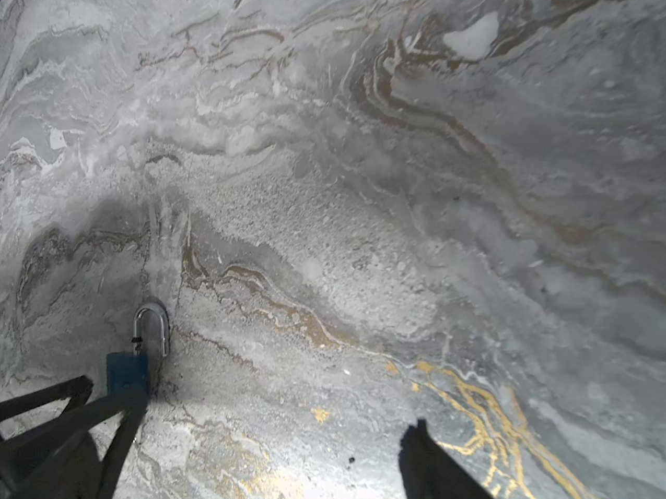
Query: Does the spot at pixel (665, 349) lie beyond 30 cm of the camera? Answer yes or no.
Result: no
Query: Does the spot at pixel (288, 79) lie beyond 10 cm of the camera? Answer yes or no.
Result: yes
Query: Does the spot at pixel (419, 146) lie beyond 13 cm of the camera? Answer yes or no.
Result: yes
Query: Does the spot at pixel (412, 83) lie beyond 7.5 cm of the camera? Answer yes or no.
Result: yes
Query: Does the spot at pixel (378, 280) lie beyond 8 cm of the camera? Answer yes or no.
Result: yes
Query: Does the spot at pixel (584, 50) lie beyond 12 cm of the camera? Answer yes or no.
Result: yes
